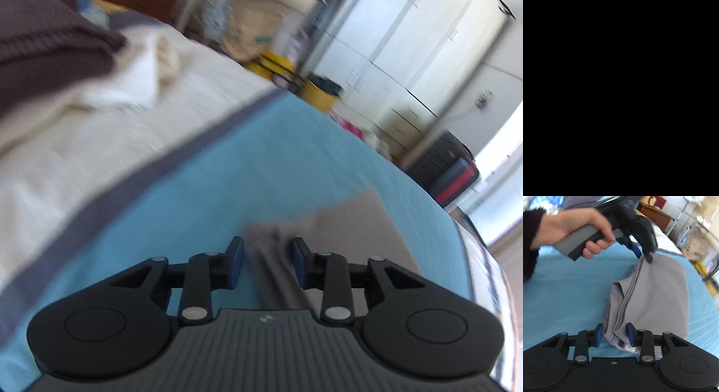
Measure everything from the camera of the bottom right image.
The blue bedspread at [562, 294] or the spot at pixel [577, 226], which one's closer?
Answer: spot at pixel [577, 226]
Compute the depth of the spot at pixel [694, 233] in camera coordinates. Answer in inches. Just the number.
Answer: 51.3
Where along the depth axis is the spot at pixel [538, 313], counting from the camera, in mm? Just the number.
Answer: 157
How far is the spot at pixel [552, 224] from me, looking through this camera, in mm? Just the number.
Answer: 102
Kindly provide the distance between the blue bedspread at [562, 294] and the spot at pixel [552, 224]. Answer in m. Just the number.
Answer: 0.131
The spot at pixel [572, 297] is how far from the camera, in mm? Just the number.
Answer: 196
